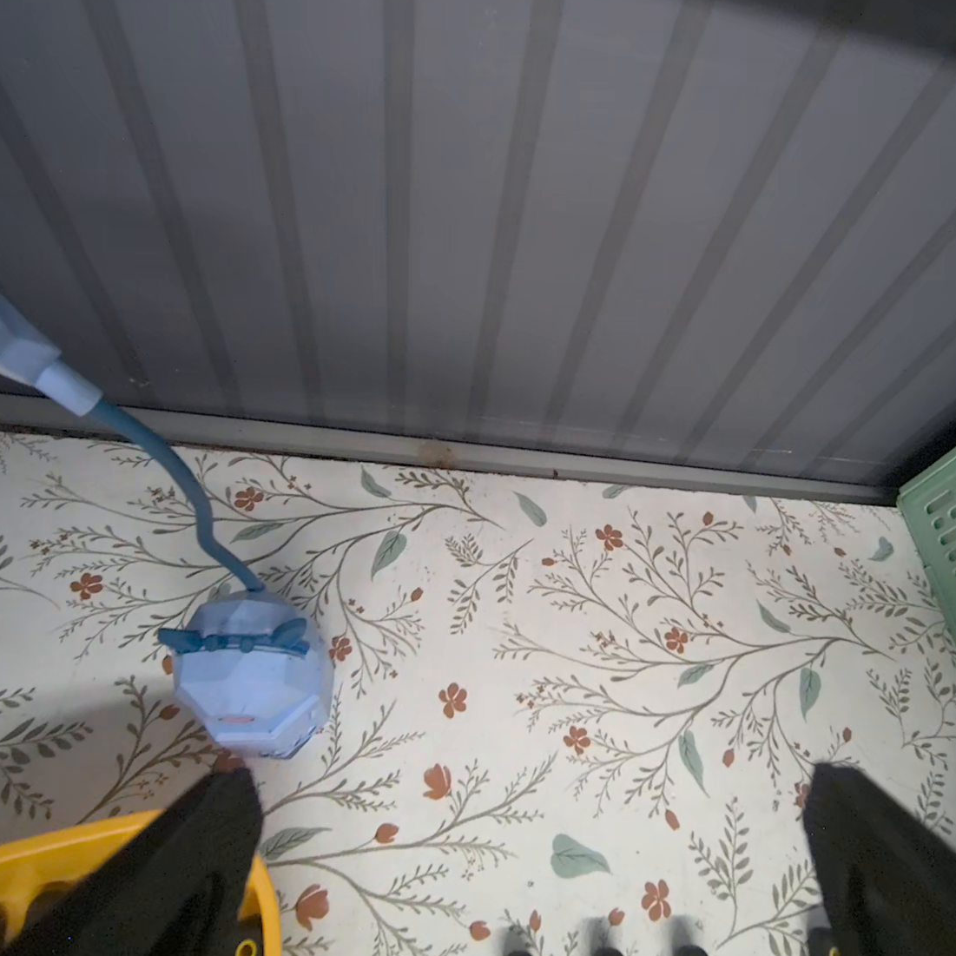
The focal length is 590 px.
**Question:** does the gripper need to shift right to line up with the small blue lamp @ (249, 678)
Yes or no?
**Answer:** no

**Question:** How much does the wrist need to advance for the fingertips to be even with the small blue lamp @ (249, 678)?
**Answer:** 0.110 m

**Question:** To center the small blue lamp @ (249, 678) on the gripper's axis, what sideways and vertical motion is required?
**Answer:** left 0.109 m / down 0.087 m

